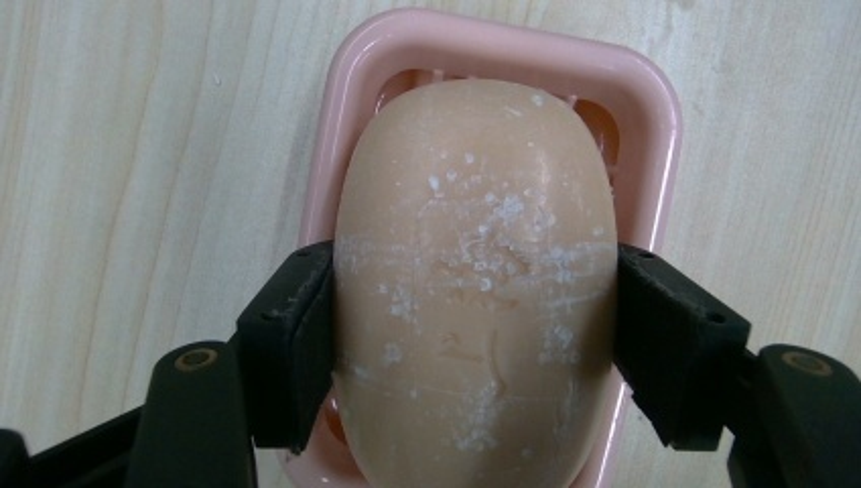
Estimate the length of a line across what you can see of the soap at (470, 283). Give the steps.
Actual span ≈ 5.2 cm
Edge pixels: (335, 282), (613, 286)
Apparent span = √((613 − 335)² + (286 − 282)²) = 278 px
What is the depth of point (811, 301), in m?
0.138
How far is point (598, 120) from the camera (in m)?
0.117
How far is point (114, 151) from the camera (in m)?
0.132
